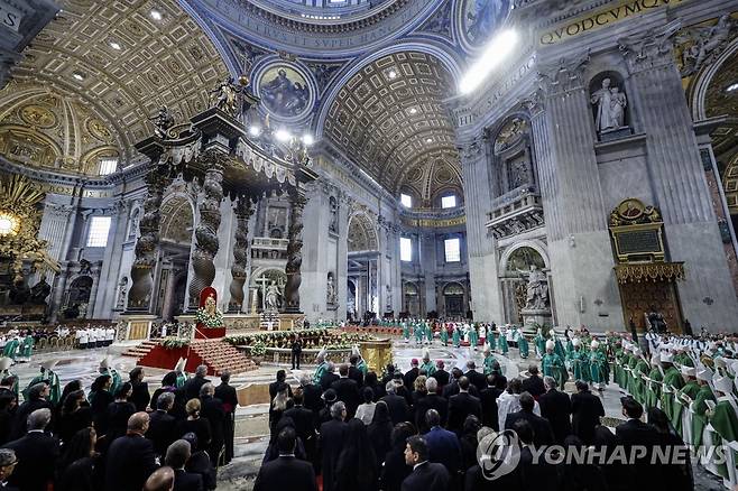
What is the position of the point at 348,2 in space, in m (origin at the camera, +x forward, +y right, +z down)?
(22.50, -1.50, -17.59)

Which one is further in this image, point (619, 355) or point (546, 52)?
point (546, 52)

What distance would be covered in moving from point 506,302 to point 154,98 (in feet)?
77.6

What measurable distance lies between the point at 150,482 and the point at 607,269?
12524mm

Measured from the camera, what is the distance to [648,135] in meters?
10.5

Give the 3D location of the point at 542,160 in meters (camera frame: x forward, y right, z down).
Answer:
(12.32, 6.88, -3.36)

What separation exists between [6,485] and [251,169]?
10.2 meters

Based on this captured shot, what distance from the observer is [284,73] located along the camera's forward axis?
802 inches

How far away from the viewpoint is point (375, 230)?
26.5 m

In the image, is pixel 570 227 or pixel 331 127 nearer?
pixel 570 227

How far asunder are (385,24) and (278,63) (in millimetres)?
7535

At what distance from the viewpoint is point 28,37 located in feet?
19.7

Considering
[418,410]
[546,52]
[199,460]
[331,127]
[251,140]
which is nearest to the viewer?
[199,460]

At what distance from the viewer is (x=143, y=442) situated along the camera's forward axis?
208 cm

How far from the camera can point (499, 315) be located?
14195 millimetres

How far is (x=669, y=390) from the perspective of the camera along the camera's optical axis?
415cm

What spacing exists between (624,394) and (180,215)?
22518 mm

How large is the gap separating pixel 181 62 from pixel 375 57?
11.7 m

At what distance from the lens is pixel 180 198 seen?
62.3 ft

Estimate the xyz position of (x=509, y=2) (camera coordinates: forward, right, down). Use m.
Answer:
(13.87, 6.29, -10.84)

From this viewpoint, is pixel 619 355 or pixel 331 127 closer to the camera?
pixel 619 355

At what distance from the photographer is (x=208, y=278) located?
28.5 feet

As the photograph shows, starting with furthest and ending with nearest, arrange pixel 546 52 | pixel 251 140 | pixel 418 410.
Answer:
pixel 546 52 > pixel 251 140 > pixel 418 410
